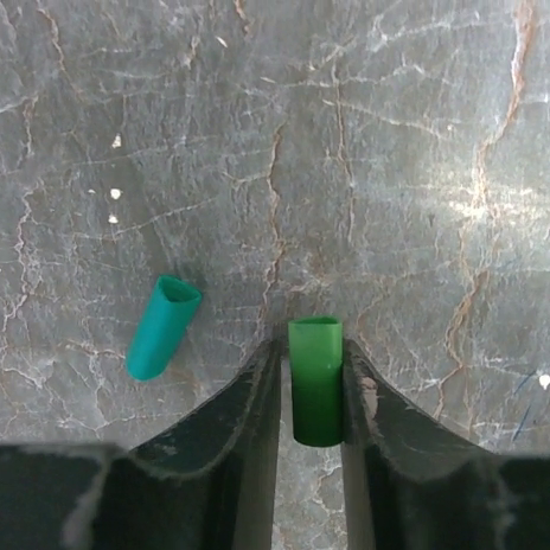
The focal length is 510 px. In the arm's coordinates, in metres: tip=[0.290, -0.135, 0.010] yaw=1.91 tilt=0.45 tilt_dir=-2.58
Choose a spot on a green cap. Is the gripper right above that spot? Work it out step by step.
Green cap: at (317, 385)
Going straight down, the gripper lands at: (309, 350)
Gap right in the image ≈ 0.005 m
Gap up in the image ≈ 0.007 m, ignoring height (the point only appears below the landing spot because of the viewpoint)
Image right, in the arm's axes = (cos(yaw), sin(yaw)) = (cos(1.91), sin(1.91)) = (-0.333, 0.943)
Image up, in the arm's axes = (-sin(yaw), cos(yaw)) = (-0.943, -0.333)
Move = gap right × image right + gap up × image up = 0.005 × (-0.333, 0.943) + 0.007 × (-0.943, -0.333) = (-0.008, 0.002) m
Goal = tip + move = (0.290, -0.135) + (-0.008, 0.002) = (0.282, -0.133) m
Length of the move = √((-0.008)² + 0.002²) = 0.008 m
Lined up (within 0.02 m)? 0.008 < 0.02, so yes
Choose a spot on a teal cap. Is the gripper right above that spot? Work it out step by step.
Teal cap: at (162, 327)
Going straight down, the gripper lands at: (309, 350)
Gap right in the image ≈ -0.040 m
Gap up in the image ≈ 0.010 m
Image right, in the arm's axes = (cos(yaw), sin(yaw)) = (cos(1.91), sin(1.91)) = (-0.333, 0.943)
Image up, in the arm's axes = (-sin(yaw), cos(yaw)) = (-0.943, -0.333)
Move = gap right × image right + gap up × image up = -0.040 × (-0.333, 0.943) + 0.010 × (-0.943, -0.333) = (0.004, -0.041) m
Goal = tip + move = (0.290, -0.135) + (0.004, -0.041) = (0.294, -0.176) m
Length of the move = √(0.004² + (-0.041)²) = 0.041 m
Lined up (within 0.02 m)? 0.041 ≥ 0.02, so no
